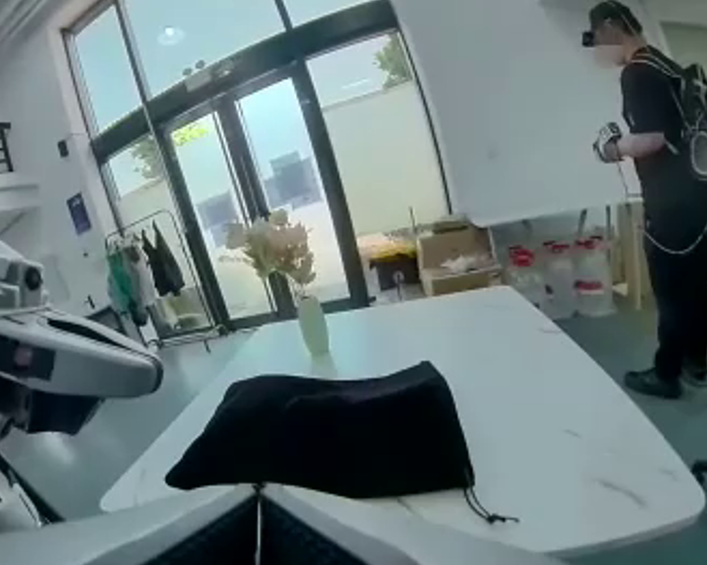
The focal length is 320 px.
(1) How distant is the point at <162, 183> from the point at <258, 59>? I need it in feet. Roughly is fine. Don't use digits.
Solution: Five feet.
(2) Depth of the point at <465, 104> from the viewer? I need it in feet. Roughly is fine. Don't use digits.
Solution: Eight feet.
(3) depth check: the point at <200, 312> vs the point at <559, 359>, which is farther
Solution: The point at <200, 312>.
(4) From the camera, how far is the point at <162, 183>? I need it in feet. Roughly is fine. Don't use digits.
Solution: Ten feet.
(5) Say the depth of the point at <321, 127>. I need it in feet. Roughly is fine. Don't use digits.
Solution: Ten feet.
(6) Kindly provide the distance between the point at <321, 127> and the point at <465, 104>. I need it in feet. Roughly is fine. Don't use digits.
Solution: Four feet.
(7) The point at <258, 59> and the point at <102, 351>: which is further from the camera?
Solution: The point at <258, 59>.
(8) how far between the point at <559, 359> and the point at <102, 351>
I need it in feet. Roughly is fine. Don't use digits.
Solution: Two feet.
